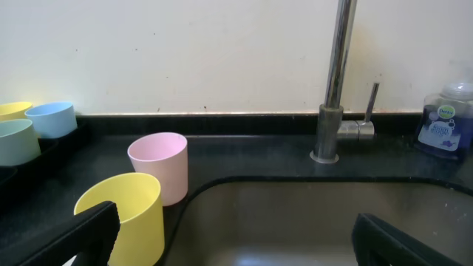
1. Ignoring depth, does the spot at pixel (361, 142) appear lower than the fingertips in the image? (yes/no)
no
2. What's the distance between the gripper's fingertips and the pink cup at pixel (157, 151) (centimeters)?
28.3 cm
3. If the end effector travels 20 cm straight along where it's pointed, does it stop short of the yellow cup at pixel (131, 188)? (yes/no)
no
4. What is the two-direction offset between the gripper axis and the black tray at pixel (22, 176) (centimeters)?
32.1 cm left / 14.7 cm down
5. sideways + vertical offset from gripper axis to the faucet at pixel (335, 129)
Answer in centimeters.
16.1 cm right / 10.6 cm down
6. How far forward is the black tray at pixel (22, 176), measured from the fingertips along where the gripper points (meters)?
0.209 m
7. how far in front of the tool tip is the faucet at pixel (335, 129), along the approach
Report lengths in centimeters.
29.2 cm
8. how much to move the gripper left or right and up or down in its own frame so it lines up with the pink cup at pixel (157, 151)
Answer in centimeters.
12.0 cm left / 11.3 cm down
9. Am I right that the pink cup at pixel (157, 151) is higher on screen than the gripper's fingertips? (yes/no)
yes
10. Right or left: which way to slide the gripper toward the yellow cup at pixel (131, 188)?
left
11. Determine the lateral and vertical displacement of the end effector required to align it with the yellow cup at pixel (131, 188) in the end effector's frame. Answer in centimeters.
12.0 cm left / 10.6 cm down
